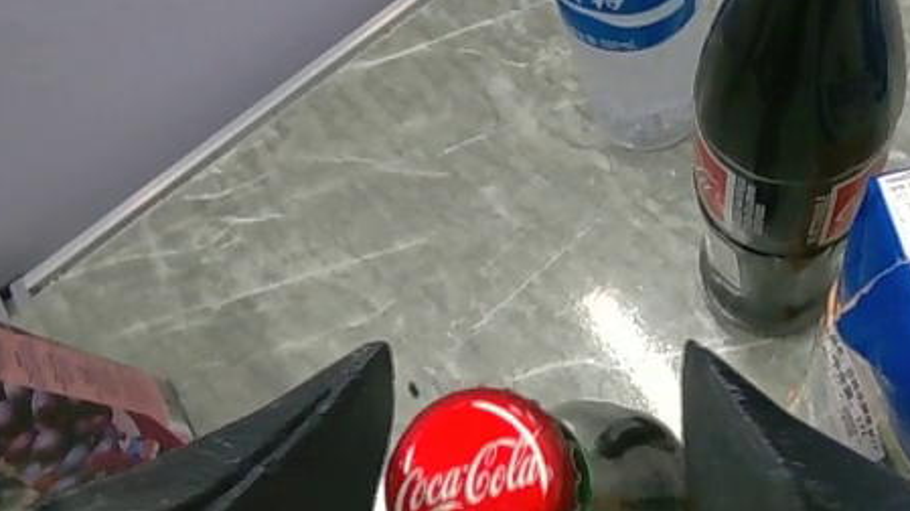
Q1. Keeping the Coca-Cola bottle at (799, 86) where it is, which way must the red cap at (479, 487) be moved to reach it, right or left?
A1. right

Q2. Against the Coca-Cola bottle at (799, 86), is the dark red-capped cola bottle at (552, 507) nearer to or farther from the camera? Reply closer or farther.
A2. closer

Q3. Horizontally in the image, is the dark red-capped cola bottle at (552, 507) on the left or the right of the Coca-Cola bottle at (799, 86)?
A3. left

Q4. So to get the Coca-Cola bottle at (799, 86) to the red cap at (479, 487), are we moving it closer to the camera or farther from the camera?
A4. closer

